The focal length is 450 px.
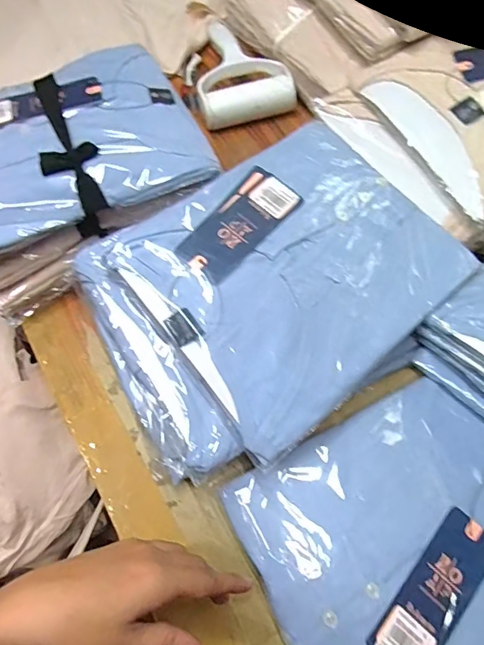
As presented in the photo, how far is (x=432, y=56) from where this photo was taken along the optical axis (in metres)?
0.457

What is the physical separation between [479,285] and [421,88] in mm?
212

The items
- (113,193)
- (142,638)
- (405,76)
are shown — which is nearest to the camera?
(142,638)

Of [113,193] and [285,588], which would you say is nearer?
[285,588]

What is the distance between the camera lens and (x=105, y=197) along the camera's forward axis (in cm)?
38.6

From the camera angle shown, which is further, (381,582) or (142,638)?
(381,582)

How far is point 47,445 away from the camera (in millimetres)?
582

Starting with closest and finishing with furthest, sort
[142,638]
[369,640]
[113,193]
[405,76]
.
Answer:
[142,638] < [369,640] < [113,193] < [405,76]

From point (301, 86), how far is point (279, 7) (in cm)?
11.2

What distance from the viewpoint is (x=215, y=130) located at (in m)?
0.553

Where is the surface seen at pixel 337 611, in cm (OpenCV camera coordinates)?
(6.9, 20.8, 32.1)

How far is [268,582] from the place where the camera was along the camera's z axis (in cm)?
32.8

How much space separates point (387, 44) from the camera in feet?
1.536

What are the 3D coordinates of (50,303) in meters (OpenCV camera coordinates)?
(-0.192, -0.019, 0.445)

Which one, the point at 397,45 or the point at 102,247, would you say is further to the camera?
the point at 397,45

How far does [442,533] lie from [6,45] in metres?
0.798

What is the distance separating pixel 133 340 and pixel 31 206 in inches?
5.81

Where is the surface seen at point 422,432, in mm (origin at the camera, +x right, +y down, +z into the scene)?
(154, 94, 381)

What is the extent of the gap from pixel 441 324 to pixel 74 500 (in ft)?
1.670

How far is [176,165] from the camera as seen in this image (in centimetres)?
39.9

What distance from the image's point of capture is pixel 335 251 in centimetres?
38.3

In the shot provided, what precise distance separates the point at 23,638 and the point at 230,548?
0.166 metres

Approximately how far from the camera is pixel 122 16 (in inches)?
25.48
